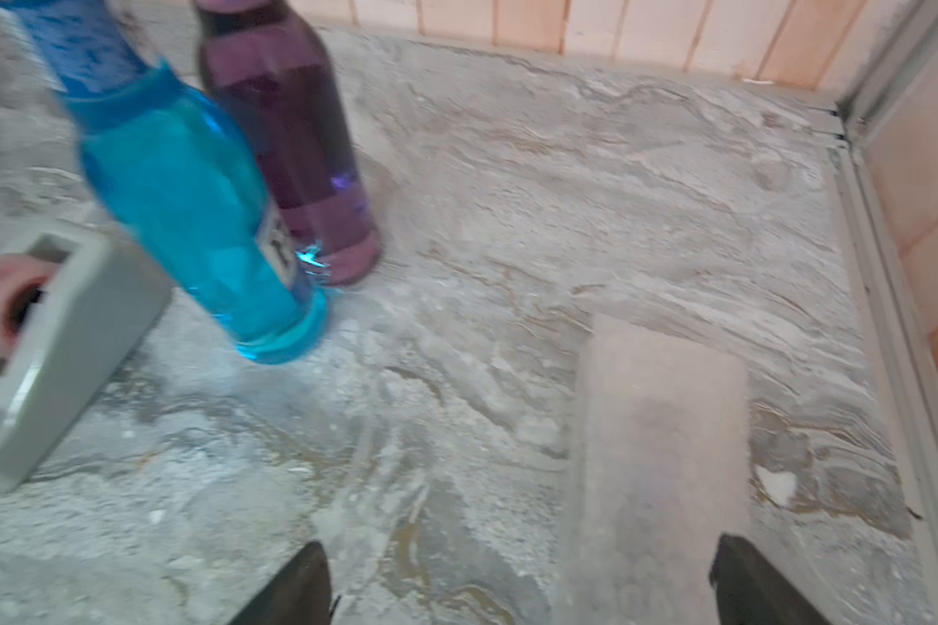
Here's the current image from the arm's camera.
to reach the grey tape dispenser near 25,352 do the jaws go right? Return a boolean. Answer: False
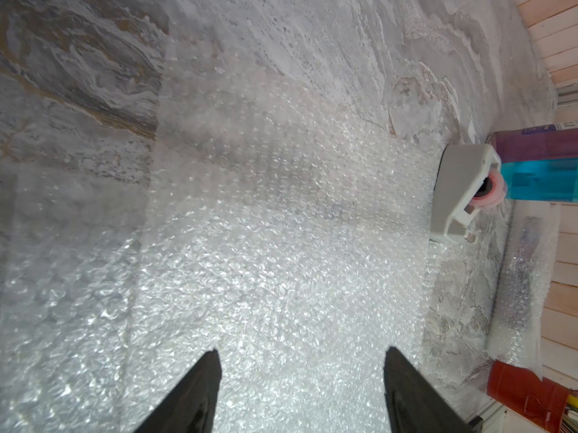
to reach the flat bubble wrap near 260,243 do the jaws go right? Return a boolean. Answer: False
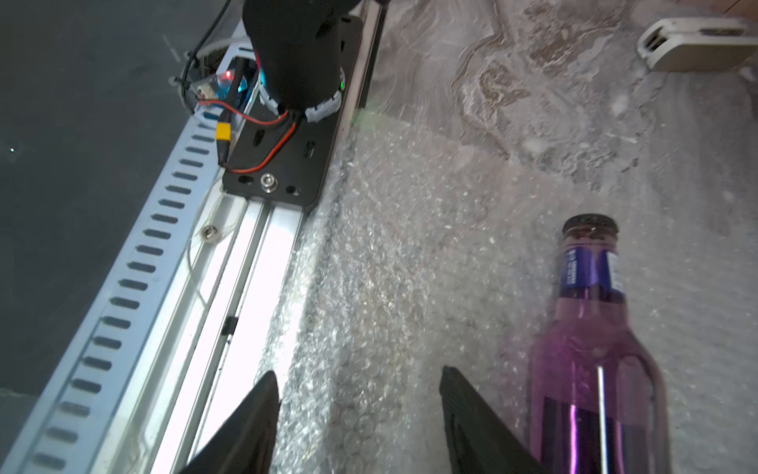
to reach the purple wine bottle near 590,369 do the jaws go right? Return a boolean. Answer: True
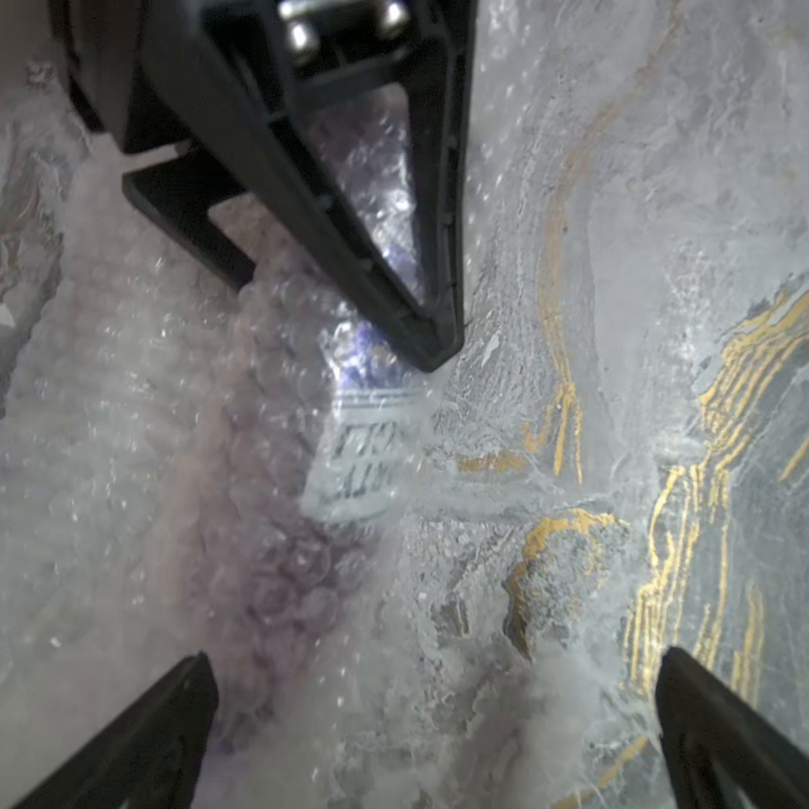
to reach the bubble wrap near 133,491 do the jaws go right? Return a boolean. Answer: False
